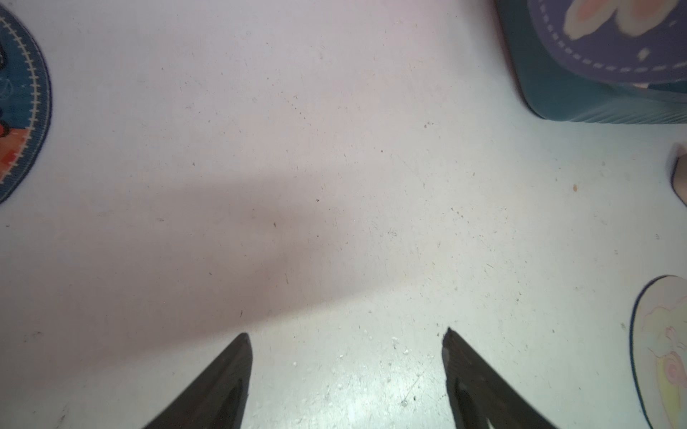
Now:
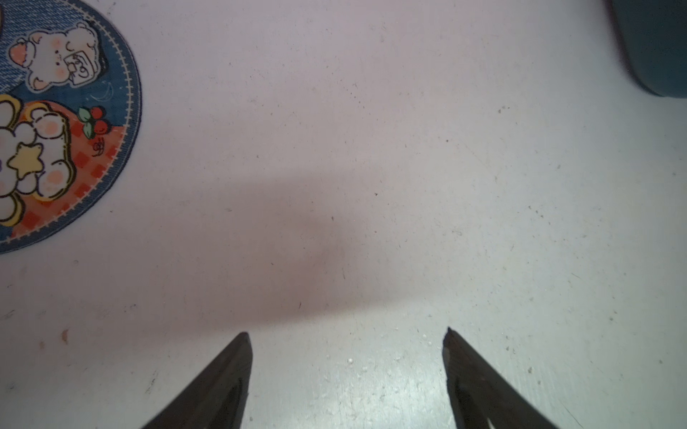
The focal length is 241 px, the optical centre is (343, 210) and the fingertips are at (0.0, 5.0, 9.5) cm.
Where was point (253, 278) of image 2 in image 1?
[189, 290]
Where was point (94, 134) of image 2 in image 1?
out of view
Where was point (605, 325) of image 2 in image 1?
[513, 306]
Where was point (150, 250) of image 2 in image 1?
[60, 267]
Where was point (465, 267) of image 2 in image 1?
[400, 264]
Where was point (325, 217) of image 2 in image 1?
[267, 224]
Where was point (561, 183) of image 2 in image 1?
[476, 188]
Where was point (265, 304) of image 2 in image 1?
[203, 317]
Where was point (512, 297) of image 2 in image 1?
[440, 288]
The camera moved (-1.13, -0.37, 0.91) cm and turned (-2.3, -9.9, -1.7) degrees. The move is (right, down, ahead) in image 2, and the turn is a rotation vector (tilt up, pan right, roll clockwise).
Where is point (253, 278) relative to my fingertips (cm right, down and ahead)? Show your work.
Match in image 1: (189, 290)
Lens distortion: small
With the camera's turn undone = (189, 290) rotated by (2.3, 9.9, 1.7) degrees = (242, 269)
Parallax in x = 242 - 253 = -11 px
Pixels from centre = 242 - 343 = -101 px
Depth = (focal length * move right - pixels from centre * move ahead) / parallax = (241 * (-1.13) - (-101) * 0.91) / (-11) = (-272.33 - (-91.91)) / (-11) = -180.42 / (-11) = 16.4 cm
Right of the camera ~ -6.2 cm
Down from the camera ~ 4.3 cm
From the fingertips = (right, down, depth) - fingertips = (-6.2, 4.3, 16.4) - (0.0, 5.0, 9.5) = (-6.2, -0.7, 6.9) cm
Between the fingers? no
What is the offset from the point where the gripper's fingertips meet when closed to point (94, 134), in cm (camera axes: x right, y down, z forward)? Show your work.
Match in image 1: out of view, so can't triangulate
Depth ~ 16.4 cm
Right of the camera ~ -17.0 cm
Down from the camera ~ -4.9 cm
From the fingertips = (right, down, depth) - fingertips = (-17.0, -4.9, 16.4) - (0.0, 5.0, 9.5) = (-17.0, -9.9, 6.9) cm
Between the fingers? no
